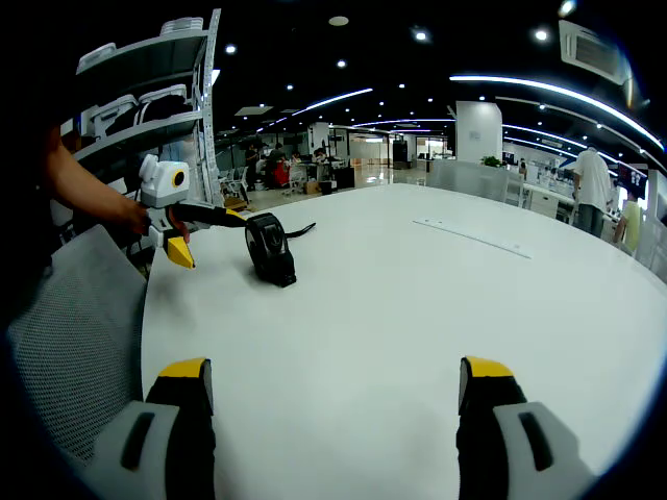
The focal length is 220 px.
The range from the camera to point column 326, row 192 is 172.4 in.
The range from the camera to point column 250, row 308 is 9.8 in.
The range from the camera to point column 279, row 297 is 10.6 in.
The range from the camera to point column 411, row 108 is 182.1 in.
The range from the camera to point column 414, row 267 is 12.5 in.
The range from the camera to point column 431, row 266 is 12.5 in.
